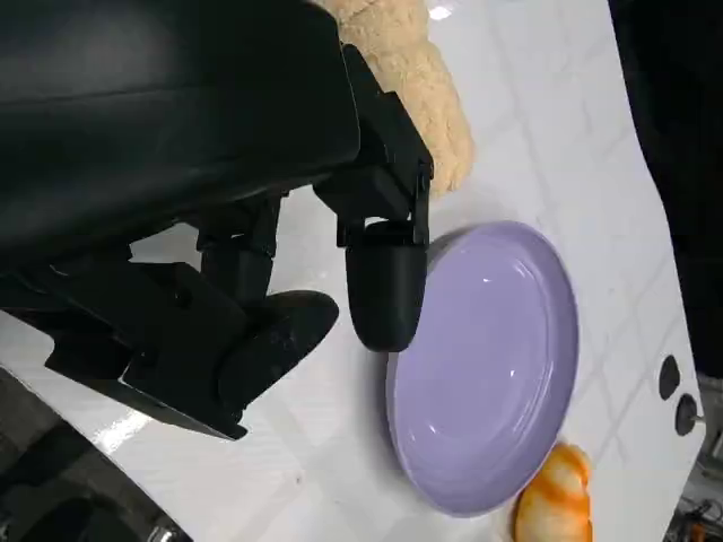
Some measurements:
From the camera's point of view, which is nearer: the point at 412,79 or the plate at 486,374?
The point at 412,79, by the look of it.

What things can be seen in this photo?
A black robot gripper, a purple oval dish, a tan lumpy object, an orange and cream item and a white table surface are in view.

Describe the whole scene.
A black robotic gripper reaches in from the left over a white surface with faint crossing lines. A shallow purple dish sits near its fingers, with a tan, bread-like object above it and an orange and cream item below it. The areas beyond the table are mostly dark.

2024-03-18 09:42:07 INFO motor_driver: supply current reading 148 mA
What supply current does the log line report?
The log line reports a supply current of 148 mA.

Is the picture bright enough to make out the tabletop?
Yes, the white tabletop is brightly lit and easy to make out, with some glare on it.

